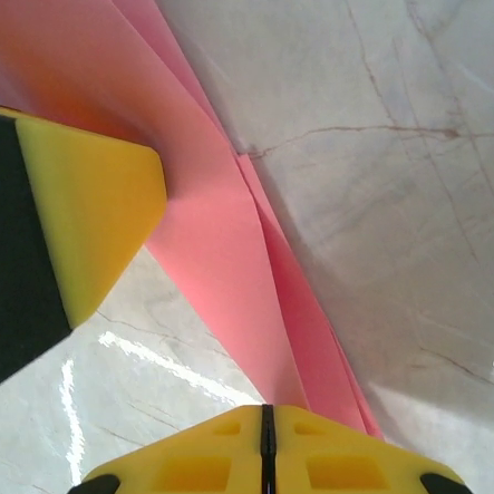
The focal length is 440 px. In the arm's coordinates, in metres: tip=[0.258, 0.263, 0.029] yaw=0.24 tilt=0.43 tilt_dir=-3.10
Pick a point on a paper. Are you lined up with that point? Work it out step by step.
Paper: at (94, 60)
Where the gripper would land: (297, 380)
Offset right in the picture ≈ -0.049 m
Offset up in the picture ≈ 0.074 m
Picture right, in the arm's axes = (cos(yaw), sin(yaw)) = (cos(0.24), sin(0.24)) = (0.971, 0.238)
Picture up, in the arm's axes = (-sin(yaw), cos(yaw)) = (-0.238, 0.971)
Move = offset right × picture right + offset up × picture up = -0.049 × (0.971, 0.238) + 0.074 × (-0.238, 0.971) = (-0.065, 0.060) m
New position = tip + move = (0.258, 0.263) + (-0.065, 0.060) = (0.193, 0.323) m
Distance to move = √((-0.065)² + 0.060²) = 0.088 m
Lined up (within 0.02 m)? 0.088 ≥ 0.02, so no
